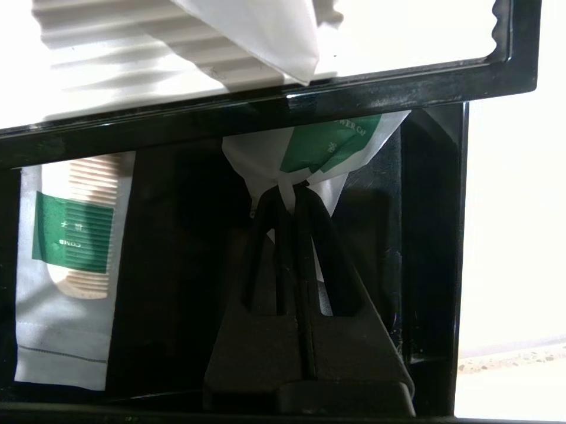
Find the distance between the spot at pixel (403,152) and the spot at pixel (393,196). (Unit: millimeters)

17 millimeters.

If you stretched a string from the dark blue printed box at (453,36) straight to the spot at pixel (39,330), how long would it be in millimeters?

Dark blue printed box not found.

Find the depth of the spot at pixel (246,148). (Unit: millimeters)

119 millimeters.

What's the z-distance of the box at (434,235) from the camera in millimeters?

135 millimeters.

